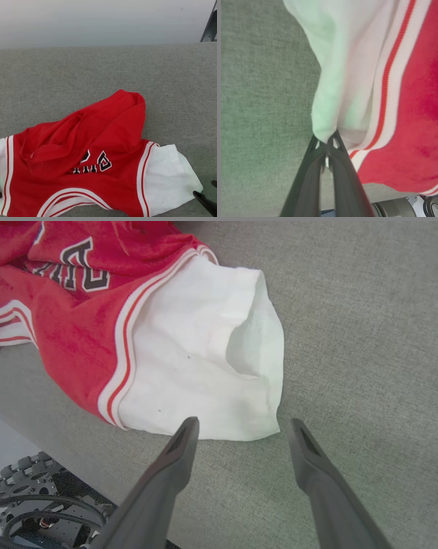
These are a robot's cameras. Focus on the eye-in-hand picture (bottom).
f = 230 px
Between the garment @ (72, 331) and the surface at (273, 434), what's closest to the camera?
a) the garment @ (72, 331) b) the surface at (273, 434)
b)
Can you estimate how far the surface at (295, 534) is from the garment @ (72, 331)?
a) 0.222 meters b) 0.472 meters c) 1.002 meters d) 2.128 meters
a)
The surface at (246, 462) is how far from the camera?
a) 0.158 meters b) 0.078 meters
a)
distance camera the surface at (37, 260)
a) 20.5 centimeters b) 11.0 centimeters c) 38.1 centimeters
a)
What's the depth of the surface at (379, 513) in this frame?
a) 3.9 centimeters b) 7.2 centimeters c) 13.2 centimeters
c)
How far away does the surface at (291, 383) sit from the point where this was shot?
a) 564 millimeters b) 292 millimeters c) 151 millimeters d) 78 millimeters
c)
